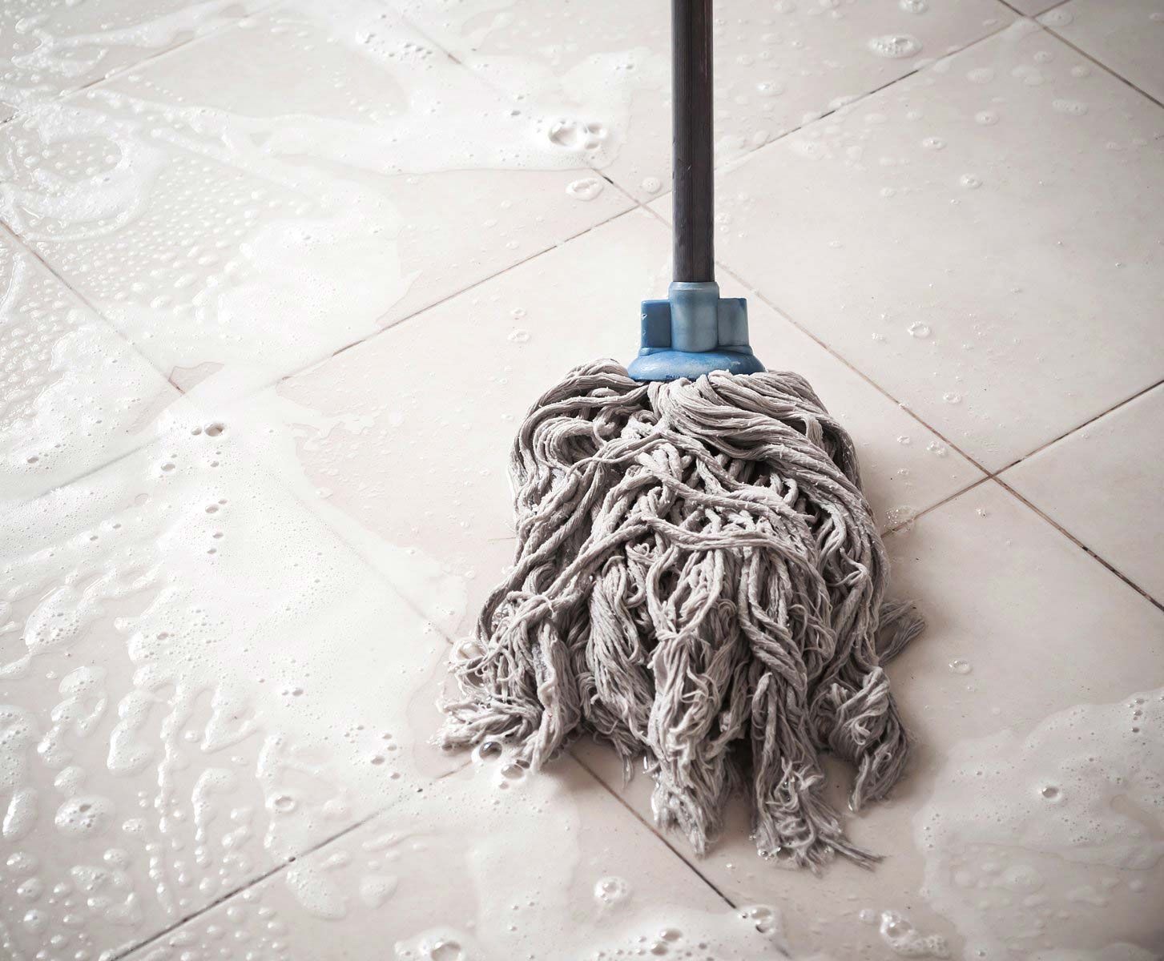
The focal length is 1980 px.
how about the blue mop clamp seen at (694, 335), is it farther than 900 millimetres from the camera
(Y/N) Y.
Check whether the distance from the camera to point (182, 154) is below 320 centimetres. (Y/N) Y.
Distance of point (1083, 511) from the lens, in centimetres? About 114.1 centimetres.
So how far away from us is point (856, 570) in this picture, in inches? About 41.4 inches.
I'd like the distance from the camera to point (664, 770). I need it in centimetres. About 100.9 centimetres.
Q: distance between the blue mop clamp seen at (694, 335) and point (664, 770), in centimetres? About 26.4 centimetres.
